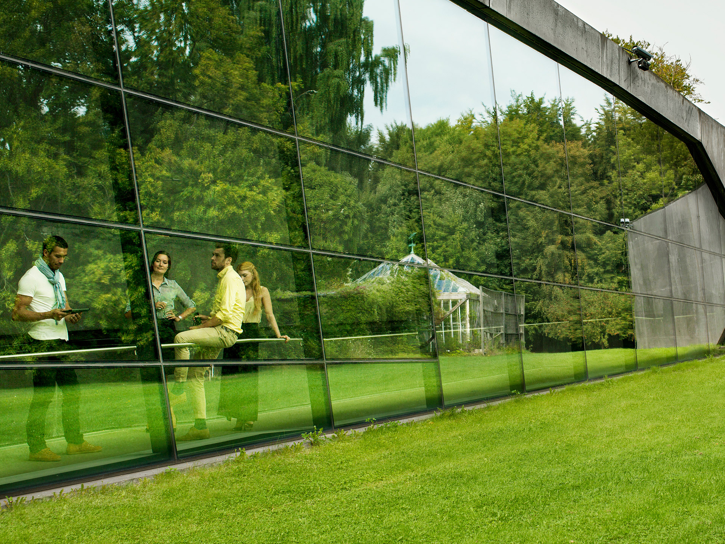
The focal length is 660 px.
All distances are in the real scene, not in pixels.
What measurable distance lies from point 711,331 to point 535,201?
27.7 ft

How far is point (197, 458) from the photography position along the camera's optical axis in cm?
659

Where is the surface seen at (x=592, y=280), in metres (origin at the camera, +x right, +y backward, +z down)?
(4.66, -13.21, 0.17)

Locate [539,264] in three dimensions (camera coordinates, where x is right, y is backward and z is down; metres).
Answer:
(3.23, -11.94, -0.13)

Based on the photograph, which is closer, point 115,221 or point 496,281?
point 115,221

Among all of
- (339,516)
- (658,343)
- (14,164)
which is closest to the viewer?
(339,516)

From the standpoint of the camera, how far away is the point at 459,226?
10.3 m

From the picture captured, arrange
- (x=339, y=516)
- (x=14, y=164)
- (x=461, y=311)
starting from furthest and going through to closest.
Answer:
(x=461, y=311), (x=14, y=164), (x=339, y=516)

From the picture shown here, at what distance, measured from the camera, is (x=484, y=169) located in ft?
36.2

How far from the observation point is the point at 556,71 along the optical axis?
1291 centimetres

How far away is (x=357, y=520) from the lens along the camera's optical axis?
4.79 meters

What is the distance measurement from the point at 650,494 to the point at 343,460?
2906 mm

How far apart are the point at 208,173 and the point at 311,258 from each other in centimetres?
157

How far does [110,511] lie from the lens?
16.6 feet

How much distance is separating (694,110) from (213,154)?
13.9 metres

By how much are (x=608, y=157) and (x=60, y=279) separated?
1174 cm

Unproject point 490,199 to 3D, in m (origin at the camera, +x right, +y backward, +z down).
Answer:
(2.14, -11.02, -1.22)

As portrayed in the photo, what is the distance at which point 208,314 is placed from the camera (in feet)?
22.8

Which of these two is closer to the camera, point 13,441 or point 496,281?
point 13,441

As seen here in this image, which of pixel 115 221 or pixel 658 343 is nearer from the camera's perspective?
pixel 115 221

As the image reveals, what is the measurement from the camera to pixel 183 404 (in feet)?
21.7

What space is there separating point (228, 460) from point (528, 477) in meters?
2.90

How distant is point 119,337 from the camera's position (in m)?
6.22
